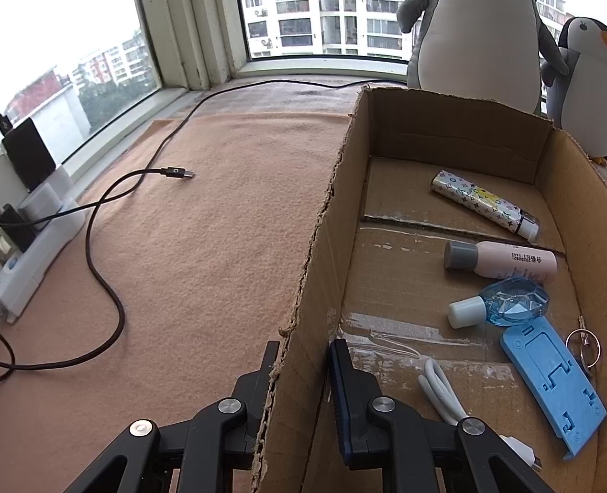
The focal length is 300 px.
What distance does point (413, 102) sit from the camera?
0.193 metres

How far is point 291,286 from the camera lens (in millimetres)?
160

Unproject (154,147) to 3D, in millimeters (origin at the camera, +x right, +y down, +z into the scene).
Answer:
(-176, -120, 305)

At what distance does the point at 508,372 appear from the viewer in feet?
0.350

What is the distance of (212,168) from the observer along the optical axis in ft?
0.826

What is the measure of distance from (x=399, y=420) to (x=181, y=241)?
176 millimetres

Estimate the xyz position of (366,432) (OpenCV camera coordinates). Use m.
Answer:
(0.017, 0.050, 0.067)

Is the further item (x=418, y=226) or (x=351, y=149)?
(x=418, y=226)

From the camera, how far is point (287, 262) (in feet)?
0.562

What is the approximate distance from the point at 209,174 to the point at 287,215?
9.5cm

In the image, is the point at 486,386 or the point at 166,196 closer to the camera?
the point at 486,386

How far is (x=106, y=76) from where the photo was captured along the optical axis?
30.6 cm

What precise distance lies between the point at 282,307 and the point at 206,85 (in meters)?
0.457

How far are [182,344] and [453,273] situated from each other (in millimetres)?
155

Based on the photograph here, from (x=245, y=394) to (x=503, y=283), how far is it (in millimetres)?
135

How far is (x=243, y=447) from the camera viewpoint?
0.061 m

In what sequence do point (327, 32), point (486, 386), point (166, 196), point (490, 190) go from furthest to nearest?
1. point (327, 32)
2. point (166, 196)
3. point (490, 190)
4. point (486, 386)

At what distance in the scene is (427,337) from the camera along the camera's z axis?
0.128 m

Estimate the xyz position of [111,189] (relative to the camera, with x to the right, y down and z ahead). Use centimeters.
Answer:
(-17.0, -5.5, 21.9)

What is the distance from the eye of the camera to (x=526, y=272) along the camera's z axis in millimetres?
128

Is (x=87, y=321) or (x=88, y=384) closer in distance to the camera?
(x=88, y=384)

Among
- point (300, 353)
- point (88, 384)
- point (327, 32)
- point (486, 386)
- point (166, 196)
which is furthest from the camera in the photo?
point (327, 32)

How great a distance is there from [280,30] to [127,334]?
0.504m
